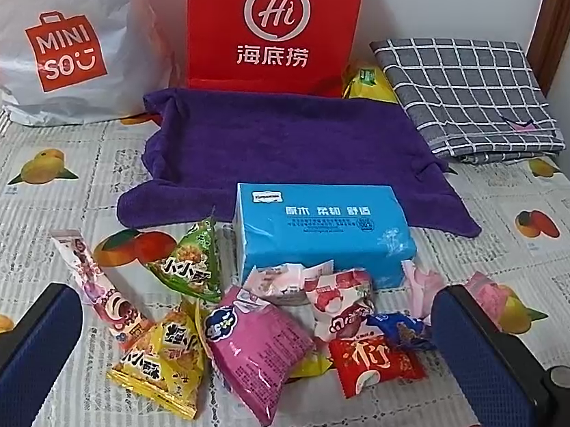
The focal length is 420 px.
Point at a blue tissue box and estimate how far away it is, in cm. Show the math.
Position in the image: (307, 225)
Edges: (235, 233), (412, 238)
Apparent size = sqrt((412 - 235)**2 + (238 - 233)**2) = 177 px
Real size ~ 15.5 cm
Depth = focal length * real size / apparent size = 420 * 15.5 / 177 = 36.8 cm
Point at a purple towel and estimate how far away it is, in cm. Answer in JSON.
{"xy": [216, 141], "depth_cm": 52.7}
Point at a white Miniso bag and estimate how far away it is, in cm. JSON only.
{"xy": [57, 12], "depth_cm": 42.3}
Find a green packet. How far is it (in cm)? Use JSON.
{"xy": [190, 271], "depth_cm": 33.4}
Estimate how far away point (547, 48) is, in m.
0.687
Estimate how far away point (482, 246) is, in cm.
42.7
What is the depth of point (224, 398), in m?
0.277
